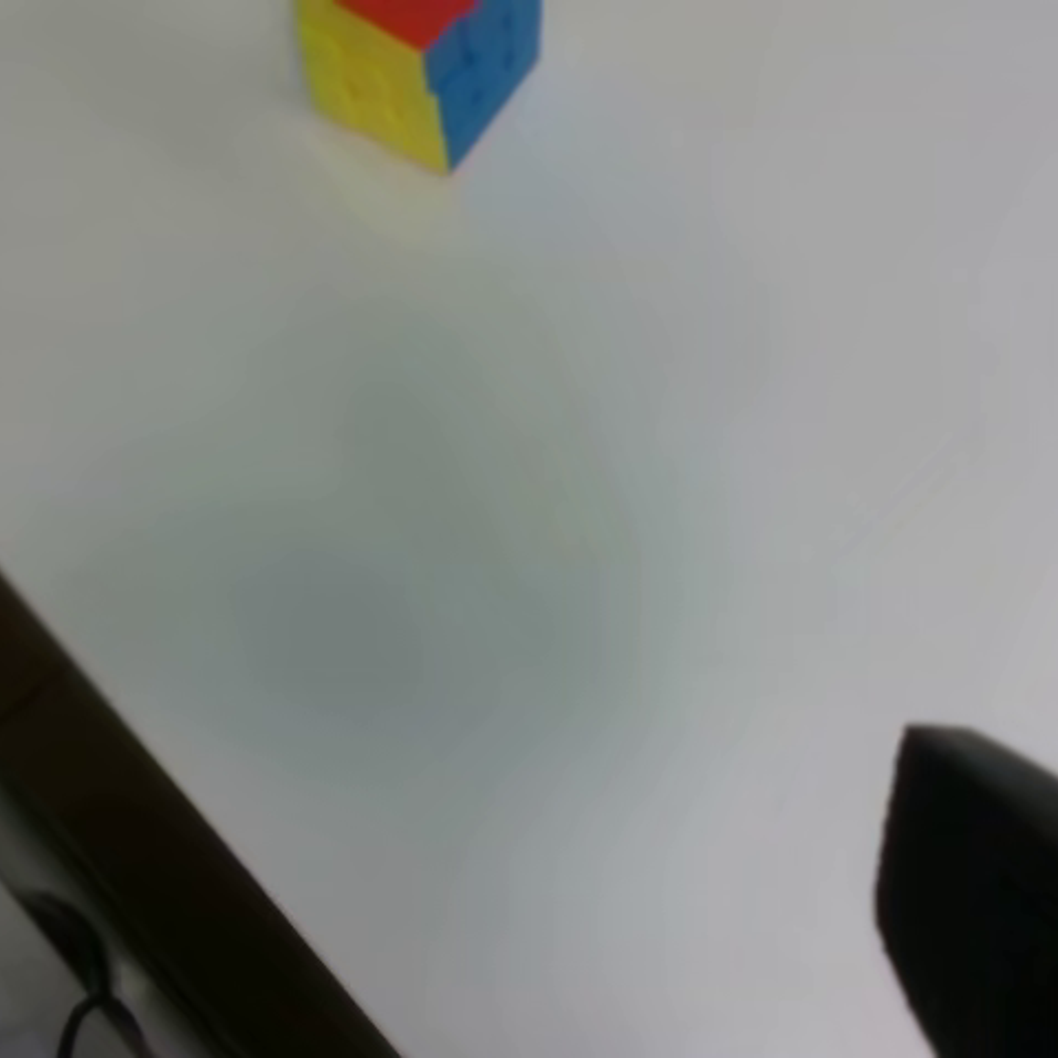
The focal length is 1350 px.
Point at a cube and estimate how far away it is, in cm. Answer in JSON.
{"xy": [419, 65], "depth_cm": 38.0}
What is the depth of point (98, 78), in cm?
44.2
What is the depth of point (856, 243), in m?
0.408
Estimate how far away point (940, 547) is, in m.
0.370
